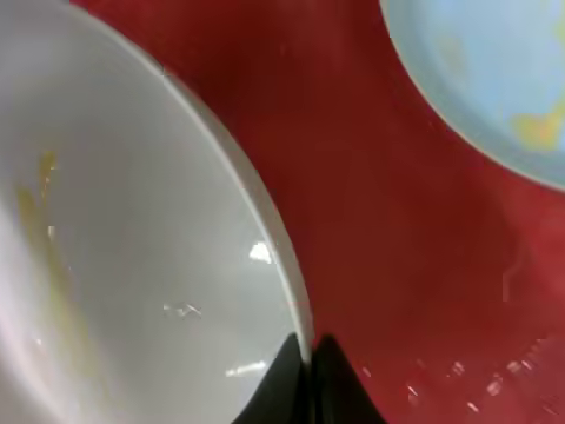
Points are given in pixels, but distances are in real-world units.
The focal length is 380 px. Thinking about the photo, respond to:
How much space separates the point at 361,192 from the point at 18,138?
0.442 feet

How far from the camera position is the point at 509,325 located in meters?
0.150

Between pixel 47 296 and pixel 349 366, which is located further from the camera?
pixel 47 296

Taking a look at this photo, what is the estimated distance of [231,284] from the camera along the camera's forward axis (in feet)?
0.395

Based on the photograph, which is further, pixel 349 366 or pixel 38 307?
pixel 38 307

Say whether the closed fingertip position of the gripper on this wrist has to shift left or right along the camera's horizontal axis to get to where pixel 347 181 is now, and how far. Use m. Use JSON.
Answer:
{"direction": "right", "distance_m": 0.023}

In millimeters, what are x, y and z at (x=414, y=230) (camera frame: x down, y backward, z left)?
(8, -162, -58)

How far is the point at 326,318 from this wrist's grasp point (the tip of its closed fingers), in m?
0.091

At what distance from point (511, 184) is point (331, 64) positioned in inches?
3.59

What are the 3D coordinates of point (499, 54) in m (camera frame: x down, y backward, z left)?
(-0.060, -0.139, -0.083)

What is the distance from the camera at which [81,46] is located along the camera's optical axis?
0.116 meters

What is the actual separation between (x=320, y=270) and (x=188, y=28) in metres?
0.139

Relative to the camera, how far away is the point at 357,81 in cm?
16.5

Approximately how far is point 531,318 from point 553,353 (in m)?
0.016

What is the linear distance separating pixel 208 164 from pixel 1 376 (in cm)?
12.9

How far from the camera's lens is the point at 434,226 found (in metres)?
0.158

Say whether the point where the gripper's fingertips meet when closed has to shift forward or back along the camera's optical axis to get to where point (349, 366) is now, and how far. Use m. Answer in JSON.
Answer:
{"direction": "back", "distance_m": 0.022}

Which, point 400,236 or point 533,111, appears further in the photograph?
point 400,236

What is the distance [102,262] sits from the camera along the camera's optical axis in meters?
0.145

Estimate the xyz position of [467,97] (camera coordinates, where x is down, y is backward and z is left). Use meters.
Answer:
(-0.045, -0.145, -0.073)

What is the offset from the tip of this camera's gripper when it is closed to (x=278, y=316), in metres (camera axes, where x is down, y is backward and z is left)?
(-0.004, -0.017, 0.008)

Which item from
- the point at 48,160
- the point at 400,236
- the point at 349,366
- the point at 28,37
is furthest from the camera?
the point at 400,236

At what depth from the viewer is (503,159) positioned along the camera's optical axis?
5.48 inches

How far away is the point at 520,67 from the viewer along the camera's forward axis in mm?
137

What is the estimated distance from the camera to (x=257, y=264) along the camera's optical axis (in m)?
0.112

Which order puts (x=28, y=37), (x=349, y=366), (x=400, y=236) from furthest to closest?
(x=400, y=236), (x=28, y=37), (x=349, y=366)

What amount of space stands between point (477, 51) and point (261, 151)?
0.102m
